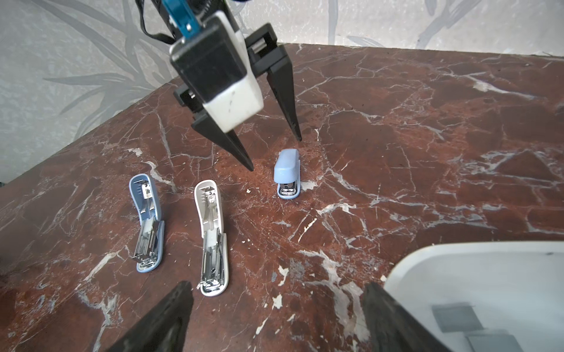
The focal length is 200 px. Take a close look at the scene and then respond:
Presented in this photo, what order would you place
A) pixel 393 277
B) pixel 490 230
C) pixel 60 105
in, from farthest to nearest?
pixel 60 105, pixel 490 230, pixel 393 277

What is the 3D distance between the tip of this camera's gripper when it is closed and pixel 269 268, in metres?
0.108

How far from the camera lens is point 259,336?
16.5 cm

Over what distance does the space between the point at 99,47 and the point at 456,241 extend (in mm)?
769

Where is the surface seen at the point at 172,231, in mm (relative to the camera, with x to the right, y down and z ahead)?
(-128, 63, 250)

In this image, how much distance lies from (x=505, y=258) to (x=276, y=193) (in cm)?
19.2

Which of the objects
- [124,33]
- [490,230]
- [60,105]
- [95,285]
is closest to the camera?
[490,230]

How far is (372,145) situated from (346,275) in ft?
0.539

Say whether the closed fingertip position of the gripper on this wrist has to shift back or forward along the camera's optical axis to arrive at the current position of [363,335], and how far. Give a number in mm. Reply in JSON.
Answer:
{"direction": "forward", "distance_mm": 57}

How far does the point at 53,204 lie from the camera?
33.9cm

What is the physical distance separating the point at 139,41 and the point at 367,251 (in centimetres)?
72.0

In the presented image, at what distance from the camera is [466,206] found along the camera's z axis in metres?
0.193

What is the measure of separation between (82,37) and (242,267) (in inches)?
25.20

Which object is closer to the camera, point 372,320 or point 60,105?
point 372,320

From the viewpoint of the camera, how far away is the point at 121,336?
0.189m

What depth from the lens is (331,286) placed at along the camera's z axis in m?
0.176

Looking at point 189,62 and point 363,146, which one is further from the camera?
point 363,146

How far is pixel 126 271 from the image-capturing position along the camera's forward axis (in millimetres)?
230

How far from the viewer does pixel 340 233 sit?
20.3 centimetres

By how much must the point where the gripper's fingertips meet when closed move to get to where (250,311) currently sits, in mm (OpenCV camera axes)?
(-21, 62, 84)

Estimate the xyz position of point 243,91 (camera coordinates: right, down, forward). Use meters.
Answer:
(-0.017, -0.045, 0.110)

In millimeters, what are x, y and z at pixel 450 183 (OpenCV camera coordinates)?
(186, 6, 210)

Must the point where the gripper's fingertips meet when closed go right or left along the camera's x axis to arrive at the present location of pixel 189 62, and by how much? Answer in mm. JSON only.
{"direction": "left", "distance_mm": 40}

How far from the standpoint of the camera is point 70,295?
0.744 ft

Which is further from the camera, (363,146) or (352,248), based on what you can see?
(363,146)

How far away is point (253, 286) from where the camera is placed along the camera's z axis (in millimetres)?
190

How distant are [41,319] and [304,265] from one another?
292 mm
